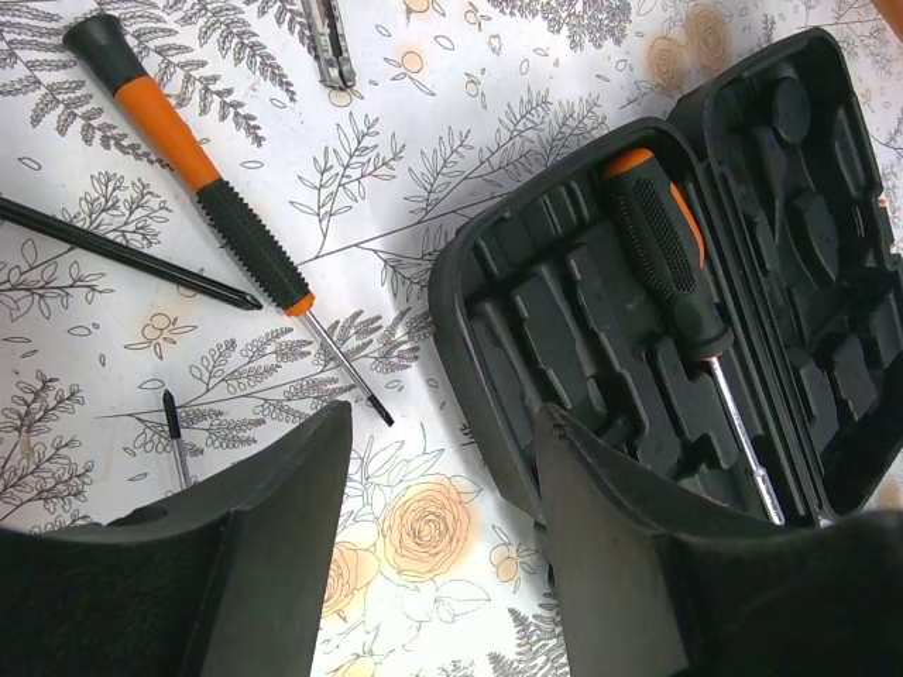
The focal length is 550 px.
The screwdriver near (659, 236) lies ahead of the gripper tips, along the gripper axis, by 9.8 cm.
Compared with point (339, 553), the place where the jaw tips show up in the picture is higher.
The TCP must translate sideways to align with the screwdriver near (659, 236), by 8.8 cm right.
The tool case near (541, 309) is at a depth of 20.0 cm.
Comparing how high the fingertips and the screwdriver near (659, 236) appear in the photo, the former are lower.
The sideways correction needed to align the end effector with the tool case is 3.5 cm right.
